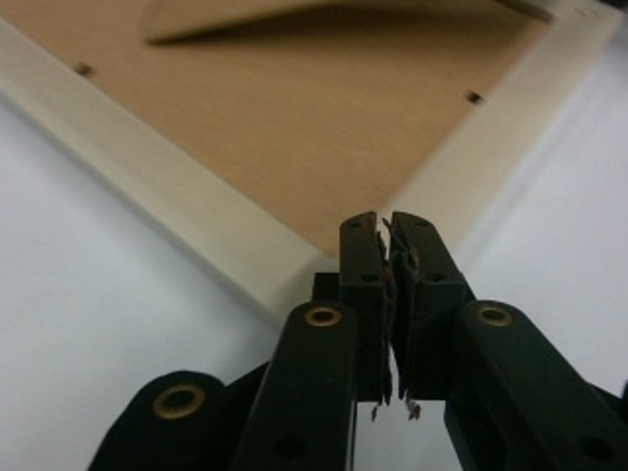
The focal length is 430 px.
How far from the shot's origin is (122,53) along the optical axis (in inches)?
7.48

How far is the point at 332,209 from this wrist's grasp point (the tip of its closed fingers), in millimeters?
34

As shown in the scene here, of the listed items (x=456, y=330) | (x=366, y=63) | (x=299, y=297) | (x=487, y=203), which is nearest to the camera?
(x=456, y=330)

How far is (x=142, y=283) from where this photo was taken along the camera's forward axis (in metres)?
0.12

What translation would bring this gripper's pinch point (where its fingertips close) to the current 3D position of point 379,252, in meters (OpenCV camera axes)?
(-0.004, -0.003, -0.024)

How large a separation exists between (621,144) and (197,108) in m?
0.17

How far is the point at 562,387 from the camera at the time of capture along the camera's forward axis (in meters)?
0.05

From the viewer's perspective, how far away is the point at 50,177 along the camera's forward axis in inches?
6.02

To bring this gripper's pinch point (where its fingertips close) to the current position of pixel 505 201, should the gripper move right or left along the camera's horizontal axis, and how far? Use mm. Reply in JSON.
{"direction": "right", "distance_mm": 49}

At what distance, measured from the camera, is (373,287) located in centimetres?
7.6

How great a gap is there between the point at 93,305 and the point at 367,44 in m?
0.15

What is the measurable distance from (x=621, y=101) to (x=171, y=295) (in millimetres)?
202

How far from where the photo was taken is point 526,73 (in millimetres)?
178

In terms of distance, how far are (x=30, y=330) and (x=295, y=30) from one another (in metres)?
0.16

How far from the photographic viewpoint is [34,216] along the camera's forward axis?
142 millimetres

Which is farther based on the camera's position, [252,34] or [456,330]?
[252,34]

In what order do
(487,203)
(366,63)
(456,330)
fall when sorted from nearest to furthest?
(456,330) < (487,203) < (366,63)

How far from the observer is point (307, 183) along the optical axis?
0.490 ft

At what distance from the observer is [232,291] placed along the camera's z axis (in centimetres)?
11.9

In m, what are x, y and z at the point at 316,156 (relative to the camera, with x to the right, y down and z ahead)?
(0.001, -0.030, 0.160)

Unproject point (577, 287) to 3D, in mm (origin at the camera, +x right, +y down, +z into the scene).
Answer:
(89, 18, 137)

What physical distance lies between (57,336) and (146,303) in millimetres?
35

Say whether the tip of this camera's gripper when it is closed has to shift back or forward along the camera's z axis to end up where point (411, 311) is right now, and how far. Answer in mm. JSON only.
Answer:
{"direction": "back", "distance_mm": 36}

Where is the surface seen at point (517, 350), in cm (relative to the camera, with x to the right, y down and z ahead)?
(2.9, 1.6, 5.9)

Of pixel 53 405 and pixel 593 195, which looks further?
pixel 593 195

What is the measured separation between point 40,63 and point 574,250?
217 millimetres

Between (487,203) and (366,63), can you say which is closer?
(487,203)
